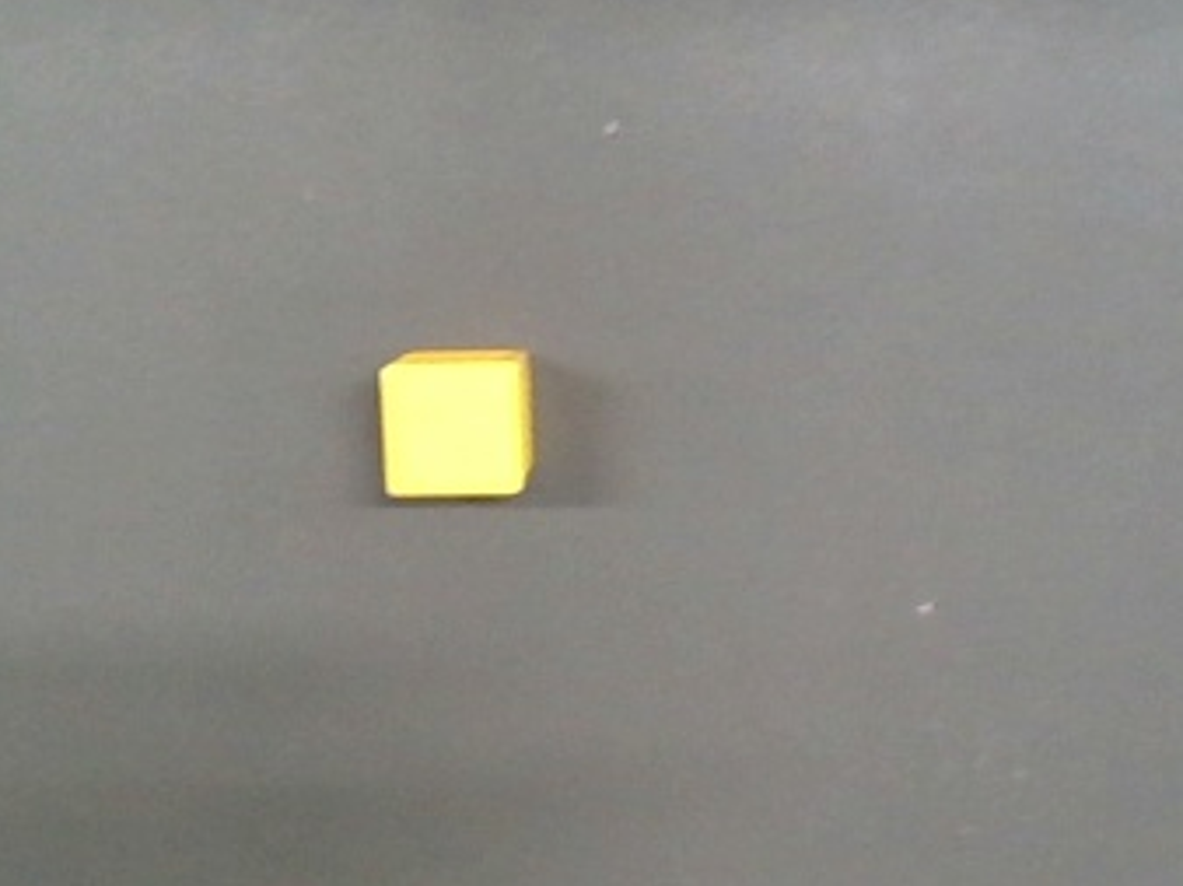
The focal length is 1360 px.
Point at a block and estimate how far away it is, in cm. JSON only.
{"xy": [456, 404], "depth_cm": 50.6}
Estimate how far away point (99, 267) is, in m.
0.545
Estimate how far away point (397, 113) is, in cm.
53.3
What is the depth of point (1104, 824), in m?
0.590
